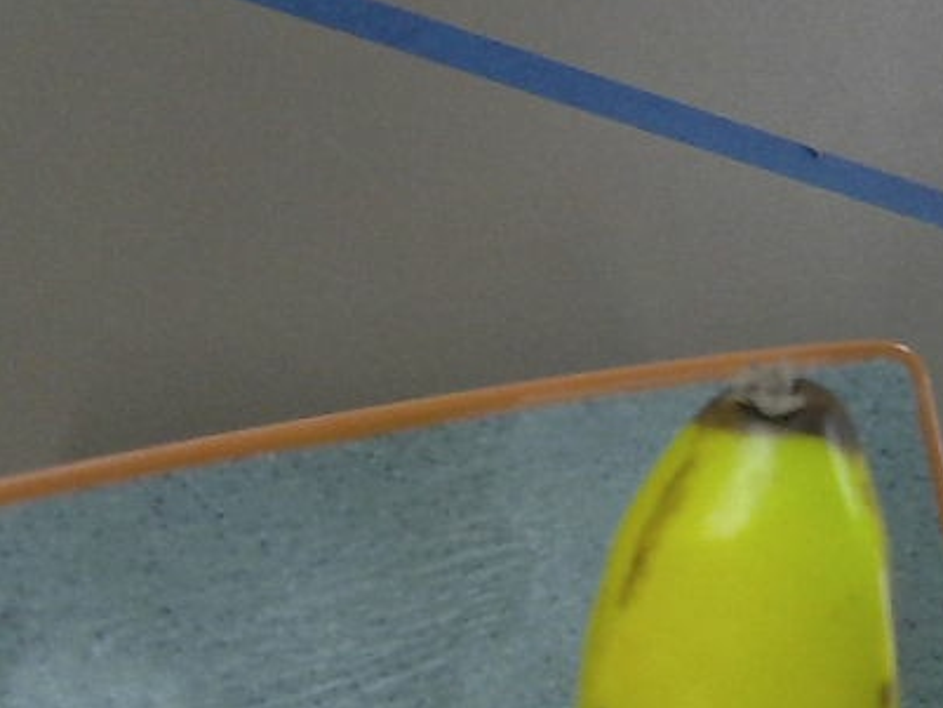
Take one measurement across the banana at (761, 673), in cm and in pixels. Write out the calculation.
Real size ≈ 3.6 cm
Opposite edges: (585, 656), (896, 687)
Apparent size = √((896 − 585)² + (687 − 656)²) = 313 px
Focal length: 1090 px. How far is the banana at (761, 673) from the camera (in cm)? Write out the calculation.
Distance from the camera = focal length × real size / apparent size = 1090 × 3.6 / 313 = 12.5 cm
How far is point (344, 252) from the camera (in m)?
0.239
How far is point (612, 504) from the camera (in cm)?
19.2
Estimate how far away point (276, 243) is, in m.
0.234
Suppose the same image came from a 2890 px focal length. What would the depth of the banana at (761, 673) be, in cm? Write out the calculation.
Distance from the camera = focal length × real size / apparent size = 2890 × 3.6 / 313 = 33.2 cm
